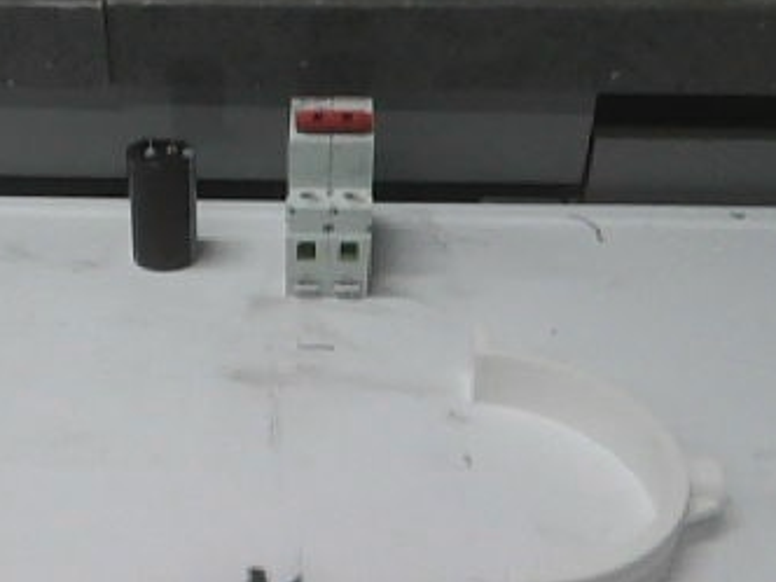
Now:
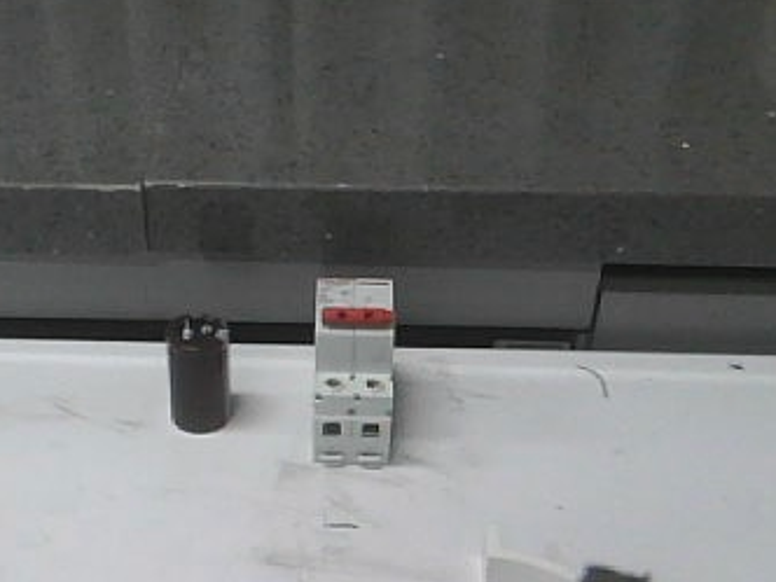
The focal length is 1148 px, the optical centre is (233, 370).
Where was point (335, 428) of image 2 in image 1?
[310, 250]
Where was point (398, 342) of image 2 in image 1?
[378, 195]
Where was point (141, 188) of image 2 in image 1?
[103, 5]
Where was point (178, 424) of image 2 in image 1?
[140, 261]
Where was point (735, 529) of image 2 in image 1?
[745, 347]
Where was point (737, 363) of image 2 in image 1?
[739, 213]
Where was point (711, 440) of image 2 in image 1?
[715, 274]
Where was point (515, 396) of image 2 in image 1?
[504, 239]
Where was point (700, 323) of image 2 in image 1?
[699, 172]
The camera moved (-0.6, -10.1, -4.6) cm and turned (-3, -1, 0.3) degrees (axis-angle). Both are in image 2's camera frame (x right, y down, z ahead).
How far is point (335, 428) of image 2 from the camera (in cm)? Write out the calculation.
Same point in image 1: (310, 250)
Lens distortion: small
Corrected for the turn = (310, 250) rotated by (3, 1, -0.3) degrees = (330, 188)
Parallax in y = 188 - 428 = -240 px
Pixels from centre = 188 - 370 = -182 px
Depth = (focal length · move down - pixels from centre · move ahead) / parallax = (1148 · (-10.1) - (-182) · (-4.6)) / (-240) = (-11594.8 - 837.2) / (-240) = -12432 / (-240) = 51.8 cm
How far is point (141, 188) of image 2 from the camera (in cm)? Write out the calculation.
Same point in image 1: (103, 5)
Lens distortion: small
Corrected for the turn = (103, 5) rotated by (3, 1, -0.3) degrees = (119, -61)
Parallax in y = -61 - 188 = -249 px
Pixels from centre = -61 - 370 = -431 px
Depth = (focal length · move down - pixels from centre · move ahead) / parallax = (1148 · (-10.1) - (-431) · (-4.6)) / (-249) = (-11594.8 - 1982.6) / (-249) = -13577.4 / (-249) = 54.5 cm
